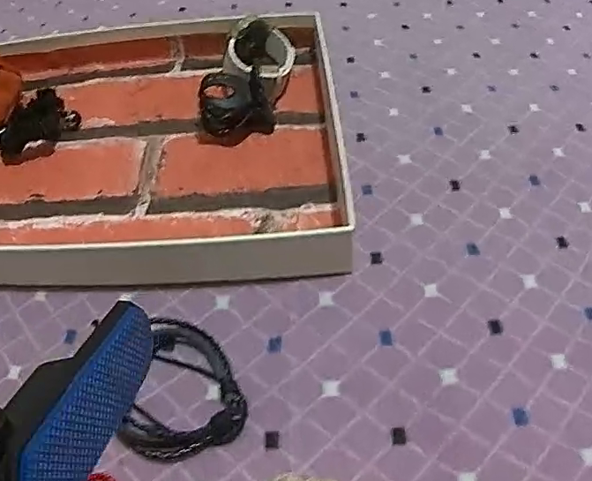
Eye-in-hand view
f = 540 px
distance camera the spot at (316, 424)
=> ~22.9 cm
The spot at (506, 83) vs the spot at (338, 319): is the first one farther from the camera? Write 1 for yes and 0 for no.
=> 1
distance from camera to the spot at (271, 419)?
=> ~23.2 cm
How far away does the spot at (370, 474) sit from the point where this was shot?
=> ~21.0 cm
Please tell me the depth of the spot at (542, 382) as seen from the camera.
=> ~22.6 cm
Give the depth of the spot at (483, 56) relative to the camera.
=> ~41.7 cm
Please compute the straight-line distance between the spot at (316, 424) and the spot at (506, 83).
=> ~30.0 cm
Say how far the spot at (542, 382) is from the spot at (338, 319).
=> ~10.2 cm
